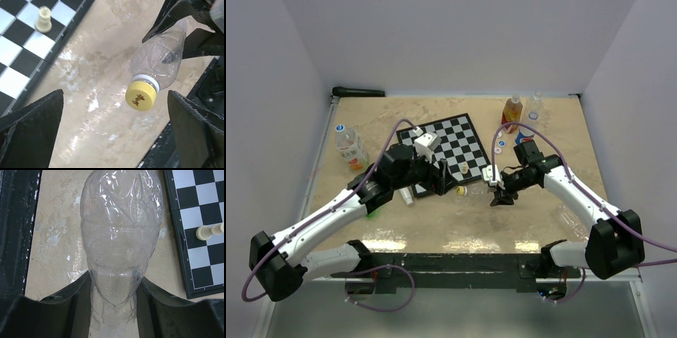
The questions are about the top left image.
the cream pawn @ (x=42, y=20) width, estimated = 2.2 centimetres.
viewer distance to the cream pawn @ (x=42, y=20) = 28.8 centimetres.
